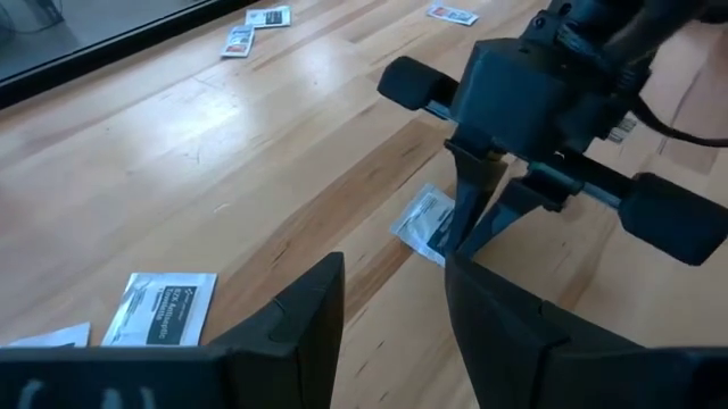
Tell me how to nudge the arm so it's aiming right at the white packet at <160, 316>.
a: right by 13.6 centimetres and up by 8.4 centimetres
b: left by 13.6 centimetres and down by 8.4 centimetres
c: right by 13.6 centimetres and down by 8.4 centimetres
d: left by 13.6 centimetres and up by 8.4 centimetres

b

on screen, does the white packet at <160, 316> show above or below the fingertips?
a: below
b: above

a

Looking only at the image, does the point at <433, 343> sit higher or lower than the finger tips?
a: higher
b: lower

b

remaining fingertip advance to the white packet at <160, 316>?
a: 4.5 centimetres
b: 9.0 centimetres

b

